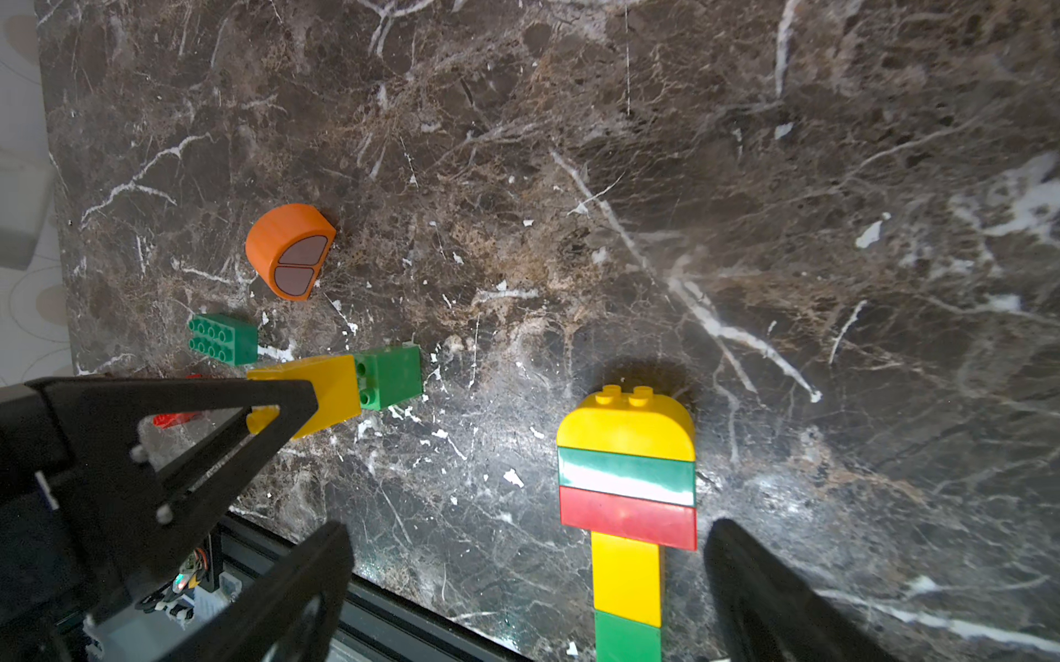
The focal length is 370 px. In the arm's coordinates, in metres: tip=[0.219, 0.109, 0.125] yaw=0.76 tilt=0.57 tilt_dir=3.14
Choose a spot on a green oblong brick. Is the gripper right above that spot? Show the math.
Green oblong brick: at (653, 479)
Where the gripper would land: (608, 430)
Gap right in the image ≈ 0.021 m
Gap up in the image ≈ -0.019 m
Image right, in the arm's axes = (cos(yaw), sin(yaw)) = (cos(0.76), sin(0.76)) = (0.725, 0.689)
Image up, in the arm's axes = (-sin(yaw), cos(yaw)) = (-0.689, 0.725)
Move = gap right × image right + gap up × image up = 0.021 × (0.725, 0.689) + (-0.019) × (-0.689, 0.725) = (0.028, 0.001) m
Target = tip + move = (0.219, 0.109) + (0.028, 0.001) = (0.247, 0.110) m
Length of the move = √(0.028² + 0.001²) = 0.028 m
Lined up (within 0.02 m)? 0.028 ≥ 0.02, so no
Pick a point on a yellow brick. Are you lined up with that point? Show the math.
Yellow brick: at (627, 561)
Where the gripper would land: (608, 430)
Gap right in the image ≈ 0.010 m
Gap up in the image ≈ -0.059 m
Image right, in the arm's axes = (cos(yaw), sin(yaw)) = (cos(0.76), sin(0.76)) = (0.725, 0.689)
Image up, in the arm's axes = (-sin(yaw), cos(yaw)) = (-0.689, 0.725)
Move = gap right × image right + gap up × image up = 0.010 × (0.725, 0.689) + (-0.059) × (-0.689, 0.725) = (0.048, -0.036) m
Target = tip + move = (0.219, 0.109) + (0.048, -0.036) = (0.267, 0.073) m
Length of the move = √(0.048² + (-0.036)²) = 0.060 m
Lined up (within 0.02 m)? 0.060 ≥ 0.02, so no
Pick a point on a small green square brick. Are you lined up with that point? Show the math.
Small green square brick: at (627, 640)
Where the gripper would land: (608, 430)
Gap right in the image ≈ 0.012 m
Gap up in the image ≈ -0.097 m
Image right, in the arm's axes = (cos(yaw), sin(yaw)) = (cos(0.76), sin(0.76)) = (0.725, 0.689)
Image up, in the arm's axes = (-sin(yaw), cos(yaw)) = (-0.689, 0.725)
Move = gap right × image right + gap up × image up = 0.012 × (0.725, 0.689) + (-0.097) × (-0.689, 0.725) = (0.076, -0.062) m
Target = tip + move = (0.219, 0.109) + (0.076, -0.062) = (0.295, 0.047) m
Length of the move = √(0.076² + (-0.062)²) = 0.098 m
Lined up (within 0.02 m)? 0.098 ≥ 0.02, so no
